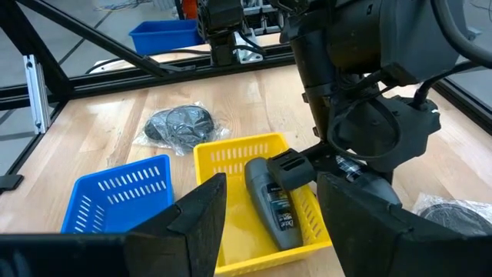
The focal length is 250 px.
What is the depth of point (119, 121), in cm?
47.3
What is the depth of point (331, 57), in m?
0.198
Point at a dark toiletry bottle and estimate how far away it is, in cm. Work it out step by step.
Location: (273, 201)
Edge pixels: (257, 212), (288, 196)
Size in pixels = √((288 - 257)² + (212 - 196)²) = 35 px
Actual size ≈ 3.9 cm
Depth = focal length × actual size / size in pixels = 250 × 3.9 / 35 = 27.9 cm
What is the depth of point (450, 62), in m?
0.157
